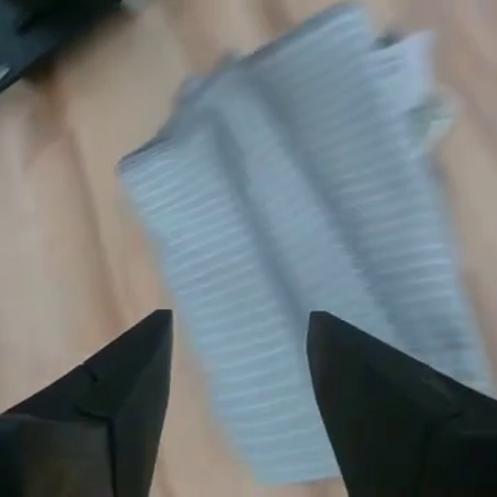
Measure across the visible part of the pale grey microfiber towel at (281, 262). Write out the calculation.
Physical span ≈ 13.9 cm
Endpoints: (177, 304), (439, 199)
Apparent span = √((439 − 177)² + (304 − 199)²) = 282 px
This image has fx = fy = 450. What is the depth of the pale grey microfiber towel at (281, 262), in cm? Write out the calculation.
Depth = focal length × physical span / apparent span = 450 × 13.9 / 282 = 22.2 cm
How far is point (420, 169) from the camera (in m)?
0.20
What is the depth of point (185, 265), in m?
0.25
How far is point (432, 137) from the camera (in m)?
0.21
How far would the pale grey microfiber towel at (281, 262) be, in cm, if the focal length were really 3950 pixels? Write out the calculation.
Depth = focal length × physical span / apparent span = 3950 × 13.9 / 282 = 194.7 cm
